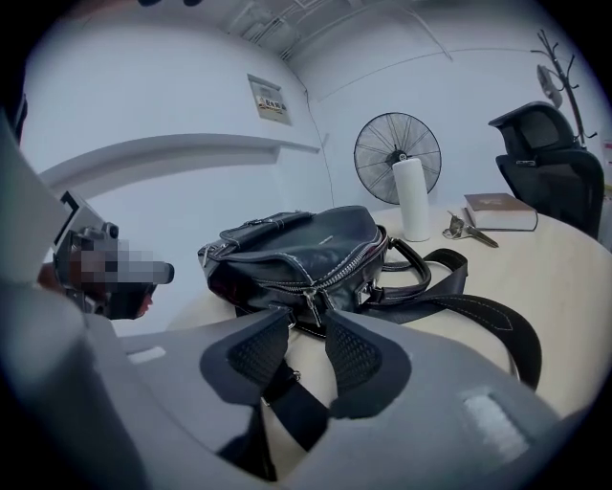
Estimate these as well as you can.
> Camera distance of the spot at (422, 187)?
roughly 0.233 meters
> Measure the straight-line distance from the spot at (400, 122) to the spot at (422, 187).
roughly 1.143 meters
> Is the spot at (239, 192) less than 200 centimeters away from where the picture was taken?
yes
